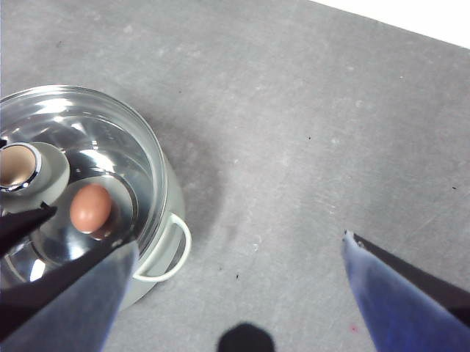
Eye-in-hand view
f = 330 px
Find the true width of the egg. roughly 46 millimetres
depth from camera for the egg roughly 383 millimetres
